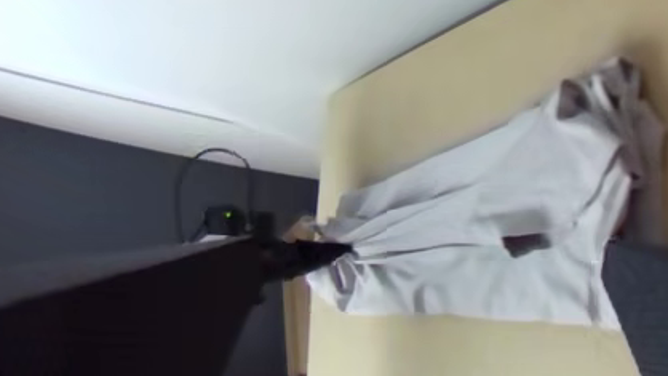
### Is the spot at 293,188 less than 0.9m away from where the picture was taken? (Y/N)
N

### Taking depth into account, what's the distance between the spot at 157,268 and the spot at 208,344? A rough figure will do.
0.02m

### Looking at this photo, what's the depth of the spot at 157,268? A rough figure will do.
0.08m

### How far would I have to move to get from the spot at 291,130 to the spot at 322,61 in a straight line? A rough figure will do.
0.48m

### Need depth of the spot at 532,229 from the camera. A rough figure will do.
0.50m

